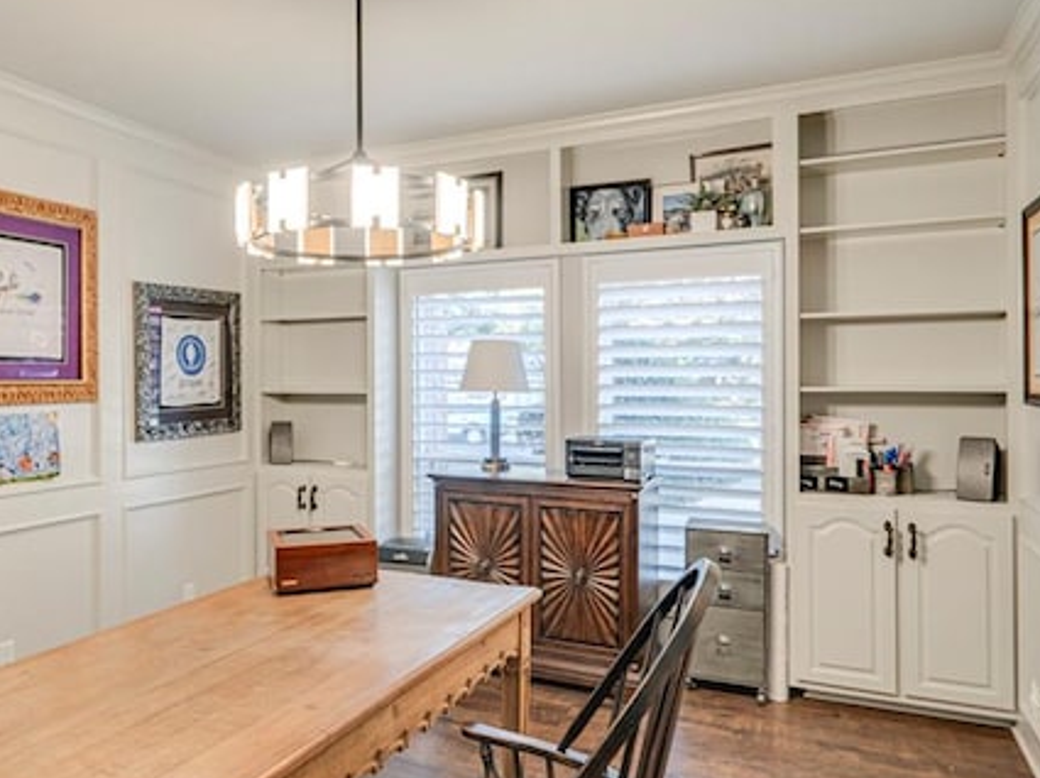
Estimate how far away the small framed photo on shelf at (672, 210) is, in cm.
402.3
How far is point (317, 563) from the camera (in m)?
2.371
